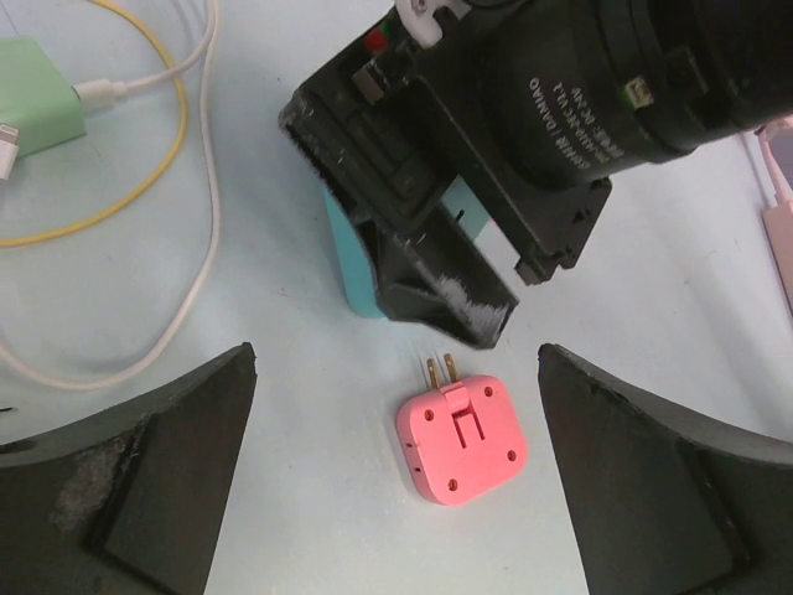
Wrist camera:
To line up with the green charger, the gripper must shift left.
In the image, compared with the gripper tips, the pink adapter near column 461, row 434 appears lower.
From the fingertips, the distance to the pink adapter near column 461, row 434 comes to 0.12 meters.
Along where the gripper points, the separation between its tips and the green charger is 0.11 meters.
